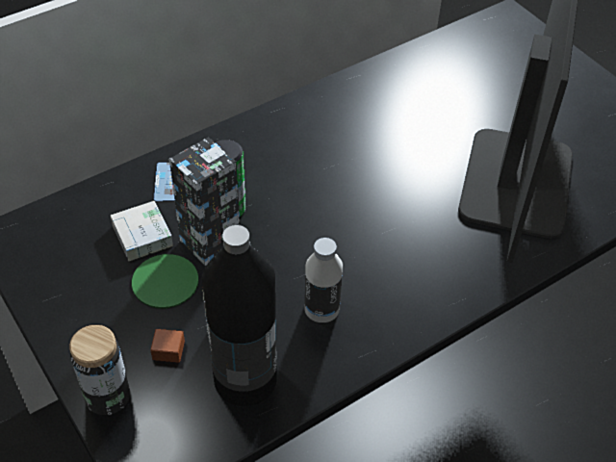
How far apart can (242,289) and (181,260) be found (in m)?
0.362

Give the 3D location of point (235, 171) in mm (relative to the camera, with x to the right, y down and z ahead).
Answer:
(-104, -85, 1300)

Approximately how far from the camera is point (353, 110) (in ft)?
5.349

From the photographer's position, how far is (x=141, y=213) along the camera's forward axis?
1428 mm

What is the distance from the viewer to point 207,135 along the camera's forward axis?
5.190ft

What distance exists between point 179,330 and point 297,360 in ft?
0.587

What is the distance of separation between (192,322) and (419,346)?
0.330 metres

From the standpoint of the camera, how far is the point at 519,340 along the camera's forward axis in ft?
7.847

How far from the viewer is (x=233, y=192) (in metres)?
1.327

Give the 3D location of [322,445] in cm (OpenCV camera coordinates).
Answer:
(3.6, 51.5, 218.7)

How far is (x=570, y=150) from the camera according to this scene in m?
1.559

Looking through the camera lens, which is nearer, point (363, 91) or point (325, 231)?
point (325, 231)

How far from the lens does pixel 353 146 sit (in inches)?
61.81

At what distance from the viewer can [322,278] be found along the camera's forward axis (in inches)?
49.35

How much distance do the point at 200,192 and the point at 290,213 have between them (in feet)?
0.760

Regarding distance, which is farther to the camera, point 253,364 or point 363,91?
point 363,91

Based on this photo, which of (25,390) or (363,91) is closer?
(363,91)

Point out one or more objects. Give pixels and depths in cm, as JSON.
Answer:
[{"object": "monitor", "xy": [534, 126], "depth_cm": 130.0}, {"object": "bottle", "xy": [323, 282], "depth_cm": 125.8}]
